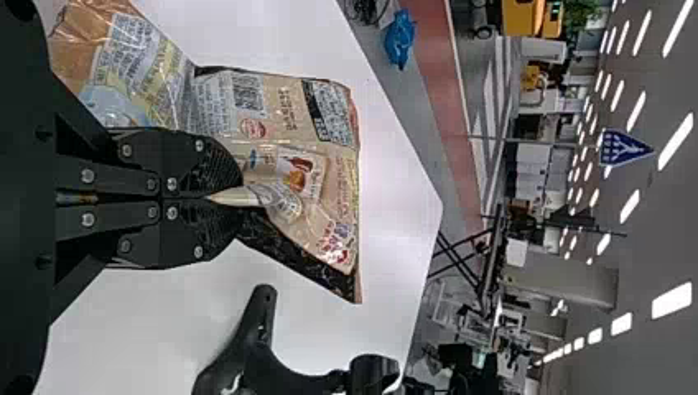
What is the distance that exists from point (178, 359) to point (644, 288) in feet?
21.083

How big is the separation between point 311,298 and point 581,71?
11.251 m

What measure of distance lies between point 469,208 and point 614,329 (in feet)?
9.680

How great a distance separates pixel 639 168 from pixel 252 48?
7.653 m

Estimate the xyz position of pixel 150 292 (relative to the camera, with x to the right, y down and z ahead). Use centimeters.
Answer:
(-19.0, 9.0, 33.1)

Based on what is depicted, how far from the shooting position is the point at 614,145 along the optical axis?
12.464 ft

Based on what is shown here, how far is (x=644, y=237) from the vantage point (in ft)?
17.648

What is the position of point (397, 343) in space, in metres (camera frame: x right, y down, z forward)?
(0.118, 0.404, 0.978)

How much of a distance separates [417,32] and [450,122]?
1.481 metres

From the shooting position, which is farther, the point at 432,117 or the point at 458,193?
the point at 458,193

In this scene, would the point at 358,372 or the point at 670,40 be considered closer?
the point at 358,372

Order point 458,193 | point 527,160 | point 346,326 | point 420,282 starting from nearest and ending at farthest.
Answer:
1. point 346,326
2. point 420,282
3. point 458,193
4. point 527,160

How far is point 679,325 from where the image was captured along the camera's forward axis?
408.2cm

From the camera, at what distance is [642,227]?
5532 mm

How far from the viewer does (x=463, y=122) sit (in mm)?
4595

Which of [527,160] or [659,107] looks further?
[527,160]

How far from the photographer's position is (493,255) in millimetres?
2438

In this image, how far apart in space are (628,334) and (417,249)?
5833 millimetres

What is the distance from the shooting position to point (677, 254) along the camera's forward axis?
4.496 meters

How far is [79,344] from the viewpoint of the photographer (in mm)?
283

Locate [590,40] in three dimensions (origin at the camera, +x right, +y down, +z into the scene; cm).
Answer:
(611.4, -404.8, 920.0)

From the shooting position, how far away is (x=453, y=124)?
163.71 inches

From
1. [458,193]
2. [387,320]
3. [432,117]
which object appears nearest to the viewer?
[387,320]
